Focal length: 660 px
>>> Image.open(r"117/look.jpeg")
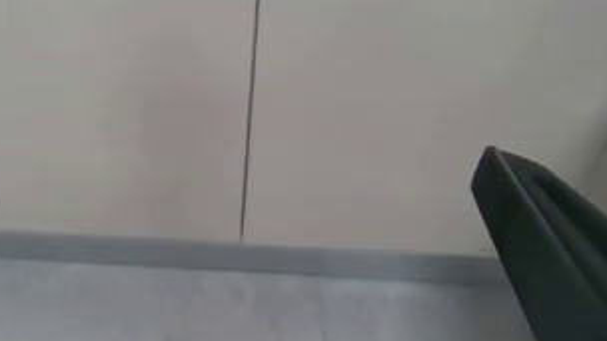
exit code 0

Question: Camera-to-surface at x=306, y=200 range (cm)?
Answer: 83.2 centimeters

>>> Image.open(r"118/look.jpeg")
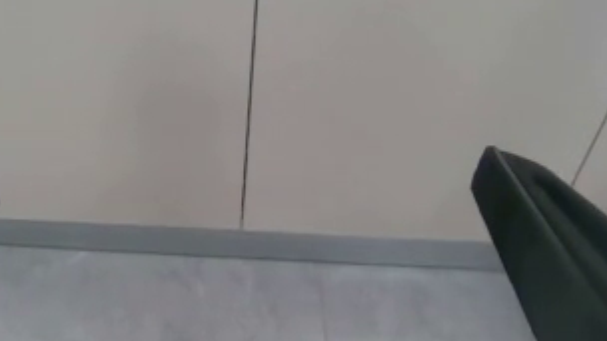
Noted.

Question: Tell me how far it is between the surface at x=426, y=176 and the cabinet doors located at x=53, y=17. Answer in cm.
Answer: 48.4 centimeters

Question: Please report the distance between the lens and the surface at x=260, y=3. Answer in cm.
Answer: 67.5 centimeters

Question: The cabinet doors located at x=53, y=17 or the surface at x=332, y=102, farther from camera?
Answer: The surface at x=332, y=102

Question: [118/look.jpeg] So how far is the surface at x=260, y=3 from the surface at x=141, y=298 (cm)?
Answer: 47.9 centimeters

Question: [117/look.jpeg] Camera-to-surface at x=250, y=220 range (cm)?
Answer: 84.7 centimeters

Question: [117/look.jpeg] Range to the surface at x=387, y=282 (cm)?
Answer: 101.6 centimeters

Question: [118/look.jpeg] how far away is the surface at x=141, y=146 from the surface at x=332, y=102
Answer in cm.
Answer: 23.6 centimeters

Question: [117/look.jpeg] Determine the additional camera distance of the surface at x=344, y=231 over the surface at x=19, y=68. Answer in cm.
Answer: 20.1 centimeters

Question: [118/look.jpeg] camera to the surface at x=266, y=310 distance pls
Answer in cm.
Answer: 93.7 centimeters

